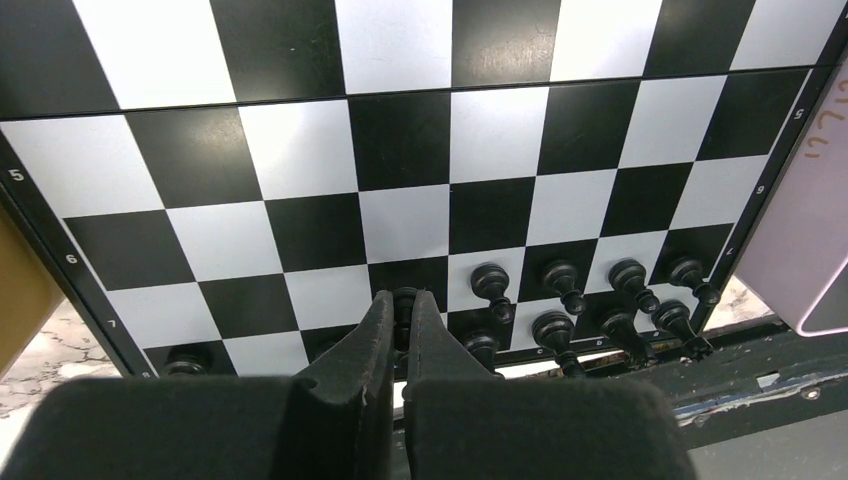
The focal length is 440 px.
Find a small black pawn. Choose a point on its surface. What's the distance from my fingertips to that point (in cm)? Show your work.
Where the fingertips would meet: pixel (407, 300), depth ≈ 14.9 cm
Small black pawn: pixel (628, 274), depth ≈ 18.6 cm
Ahead = object depth − fingertip depth = 18.6 − 14.9 = 3.7 cm
Right of the fingertips ≈ 9.3 cm
Down from the fingertips ≈ -0.6 cm
Distance = √(ahead² + right² + down²) = √(3.7² + 9.3² + (-0.6)²) = 10.0 cm
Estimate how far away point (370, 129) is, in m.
0.135
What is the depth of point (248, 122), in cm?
12.8
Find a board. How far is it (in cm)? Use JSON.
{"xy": [278, 157], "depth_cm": 13.6}
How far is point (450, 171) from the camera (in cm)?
14.8
